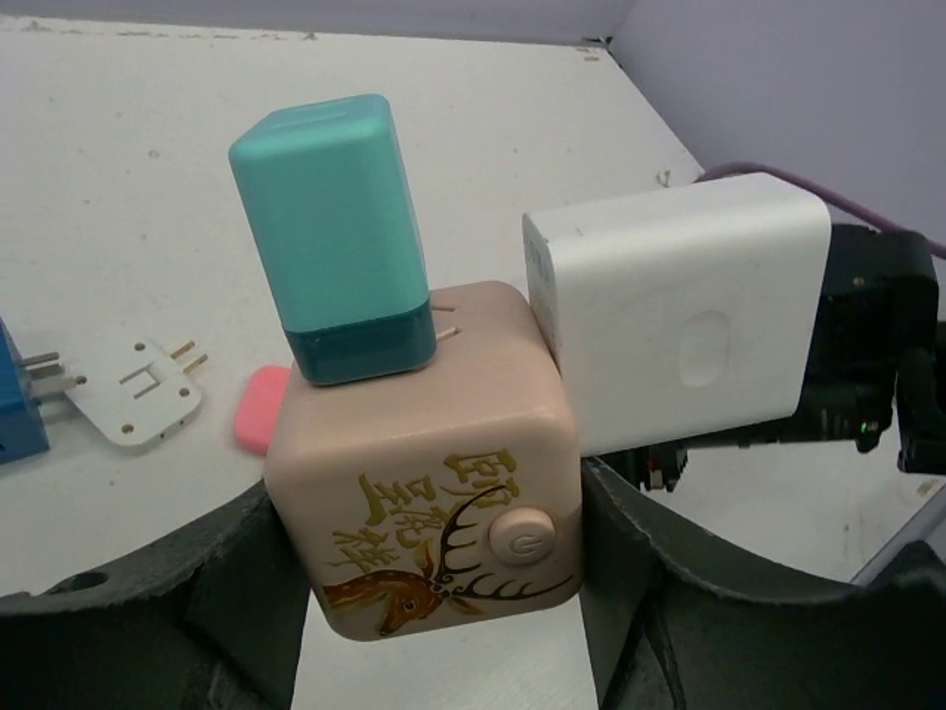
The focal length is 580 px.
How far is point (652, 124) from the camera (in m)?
0.76
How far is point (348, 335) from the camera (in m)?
0.10
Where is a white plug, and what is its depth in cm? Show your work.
Pixel: (674, 296)
Edges: (545, 337), (820, 286)
Size in the image = √((820 - 545)² + (337 - 286)²) = 280 px
True size ≈ 5.5 cm
Depth = focal length × true size / size in the image = 580 × 5.5 / 280 = 11.4 cm
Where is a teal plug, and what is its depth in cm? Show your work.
Pixel: (320, 176)
Edges: (262, 260), (416, 223)
Size in the image = √((416 - 262)² + (260 - 223)²) = 158 px
True size ≈ 2.6 cm
Depth = focal length × true size / size in the image = 580 × 2.6 / 158 = 9.5 cm
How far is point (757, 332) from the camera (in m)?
0.12
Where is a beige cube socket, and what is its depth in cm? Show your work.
Pixel: (424, 488)
Edges: (284, 522), (574, 420)
Size in the image = √((574 - 284)² + (522 - 420)²) = 307 px
True size ≈ 5.4 cm
Depth = focal length × true size / size in the image = 580 × 5.4 / 307 = 10.2 cm
